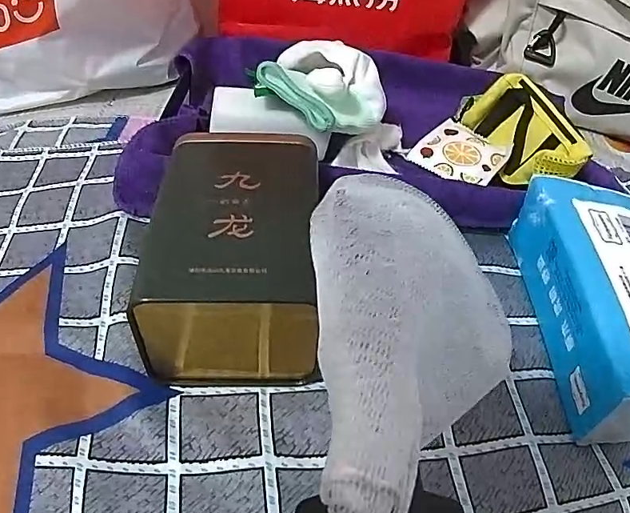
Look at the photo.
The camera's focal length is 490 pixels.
**Question:** Say whether pixel (5, 478) sits closer to the lens than pixel (143, 111) does.
**Answer:** yep

**Question:** At what distance from the camera does pixel (223, 201) appear?
**Answer:** Approximately 22.0 cm.

**Question:** Roughly how much farther back than pixel (47, 416) is pixel (540, 402)?
**Answer:** By about 3.2 cm.

**Question:** Is pixel (164, 495) at less than 40 cm from the camera?
**Answer:** yep

**Question:** From this vantage point, how far off is pixel (121, 12)?
**Answer:** Maybe 34.0 cm.

